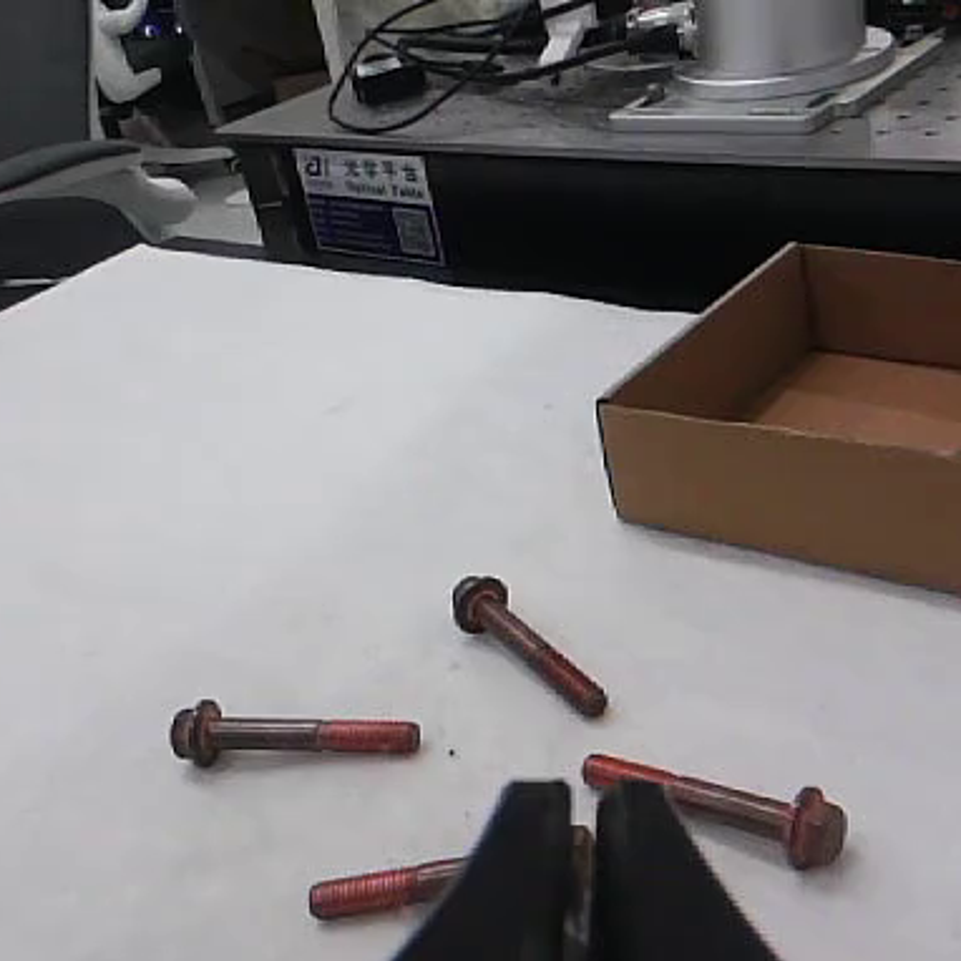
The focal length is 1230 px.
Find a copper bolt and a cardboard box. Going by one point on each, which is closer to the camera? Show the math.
Copper bolt: at (202, 730), depth ≈ 36.5 cm
Cardboard box: at (896, 416), depth ≈ 47.8 cm
Compare the depths: 36.5 < 47.8
Closer to the camera: copper bolt
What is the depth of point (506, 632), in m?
0.390
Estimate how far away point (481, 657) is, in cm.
39.6
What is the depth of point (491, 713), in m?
0.372
